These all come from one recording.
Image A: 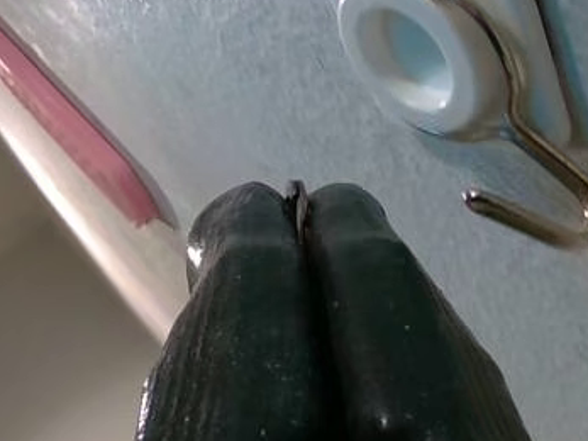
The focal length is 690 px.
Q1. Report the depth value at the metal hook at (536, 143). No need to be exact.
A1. roughly 11 cm

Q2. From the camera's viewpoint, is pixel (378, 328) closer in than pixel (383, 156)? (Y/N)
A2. Y

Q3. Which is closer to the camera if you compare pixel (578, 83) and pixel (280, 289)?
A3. pixel (280, 289)

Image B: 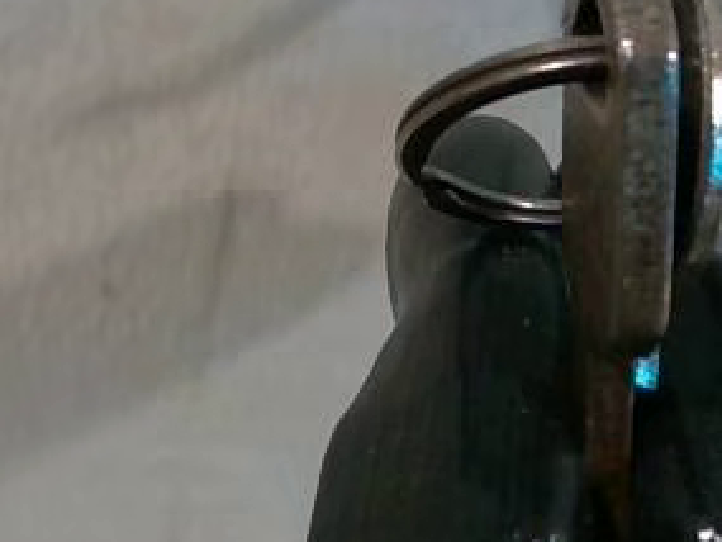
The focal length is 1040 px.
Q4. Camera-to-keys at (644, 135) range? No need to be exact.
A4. roughly 6 cm

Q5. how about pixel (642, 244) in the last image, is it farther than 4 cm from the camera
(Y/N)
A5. Y

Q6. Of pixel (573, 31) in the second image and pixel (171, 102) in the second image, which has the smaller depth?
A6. pixel (573, 31) in the second image

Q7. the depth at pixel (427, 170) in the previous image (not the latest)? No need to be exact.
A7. roughly 15 cm

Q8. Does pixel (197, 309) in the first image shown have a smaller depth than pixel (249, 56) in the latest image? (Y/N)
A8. Y

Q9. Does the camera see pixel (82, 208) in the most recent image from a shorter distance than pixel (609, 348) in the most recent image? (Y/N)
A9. N

